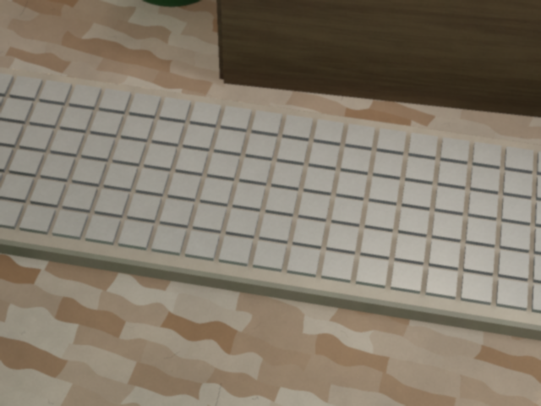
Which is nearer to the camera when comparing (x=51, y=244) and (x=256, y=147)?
(x=51, y=244)

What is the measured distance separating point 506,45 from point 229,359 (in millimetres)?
246

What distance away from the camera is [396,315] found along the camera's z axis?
0.572 meters

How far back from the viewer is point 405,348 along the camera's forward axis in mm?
565

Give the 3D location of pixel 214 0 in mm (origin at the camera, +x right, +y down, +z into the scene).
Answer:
(-39, -140, 725)

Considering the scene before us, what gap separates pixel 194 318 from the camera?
1.883 feet

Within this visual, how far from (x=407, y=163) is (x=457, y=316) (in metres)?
0.103

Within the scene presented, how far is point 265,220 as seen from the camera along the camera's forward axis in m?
0.593

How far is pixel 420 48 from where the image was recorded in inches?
24.81

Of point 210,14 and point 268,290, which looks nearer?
point 268,290

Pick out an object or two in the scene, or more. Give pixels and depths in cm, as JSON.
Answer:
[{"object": "keyboard", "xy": [272, 201], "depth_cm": 60.1}]

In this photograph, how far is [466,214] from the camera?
60.1 centimetres

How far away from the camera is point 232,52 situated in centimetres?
65.4

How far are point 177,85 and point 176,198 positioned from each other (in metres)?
0.103

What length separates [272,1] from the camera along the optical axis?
2.020 feet

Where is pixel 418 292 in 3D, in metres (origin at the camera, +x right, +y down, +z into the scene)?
(0.080, 0.048, 0.567)

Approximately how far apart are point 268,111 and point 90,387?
20.3 centimetres

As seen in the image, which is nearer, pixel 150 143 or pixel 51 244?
pixel 51 244
